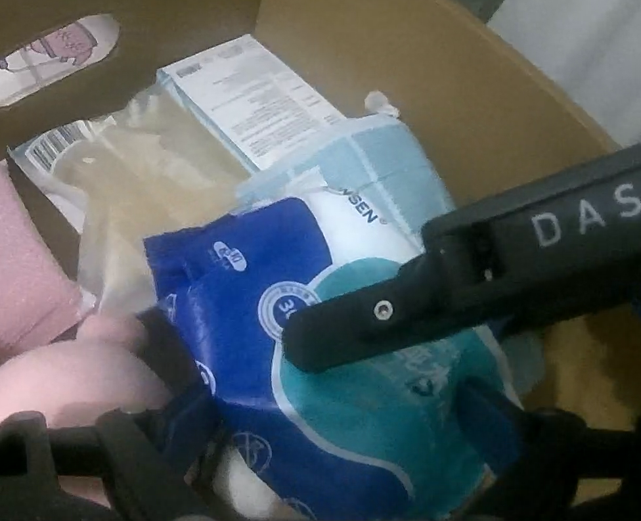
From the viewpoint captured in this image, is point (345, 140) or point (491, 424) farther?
point (345, 140)

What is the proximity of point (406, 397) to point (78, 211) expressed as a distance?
170 millimetres

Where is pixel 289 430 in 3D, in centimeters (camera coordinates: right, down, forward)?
(-0.9, 4.6, 12.8)

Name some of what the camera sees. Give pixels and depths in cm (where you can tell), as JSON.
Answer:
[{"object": "light blue pack", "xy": [387, 163], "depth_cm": 20.9}, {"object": "open cardboard box", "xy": [401, 39], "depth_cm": 21.3}, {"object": "cream bag", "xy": [150, 171], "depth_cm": 21.8}, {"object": "printed sheet", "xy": [255, 98], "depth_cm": 25.3}, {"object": "pink plush toy", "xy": [60, 388]}]

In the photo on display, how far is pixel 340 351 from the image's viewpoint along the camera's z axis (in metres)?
0.121

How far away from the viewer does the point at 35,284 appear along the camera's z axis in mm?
185

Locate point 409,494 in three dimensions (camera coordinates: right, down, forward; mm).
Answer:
(25, 66, 126)

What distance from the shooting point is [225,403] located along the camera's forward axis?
0.437ft

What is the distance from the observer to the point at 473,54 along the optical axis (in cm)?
19.1

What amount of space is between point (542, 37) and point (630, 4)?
0.734ft

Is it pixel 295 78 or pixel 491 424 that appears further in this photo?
pixel 295 78

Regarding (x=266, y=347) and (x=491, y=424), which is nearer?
(x=491, y=424)

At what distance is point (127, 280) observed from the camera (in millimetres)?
199

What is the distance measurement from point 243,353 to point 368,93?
163mm

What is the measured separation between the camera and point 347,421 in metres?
0.127

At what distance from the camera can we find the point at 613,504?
0.059 metres

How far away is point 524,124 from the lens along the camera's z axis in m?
0.192

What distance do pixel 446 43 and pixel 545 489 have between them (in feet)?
0.619
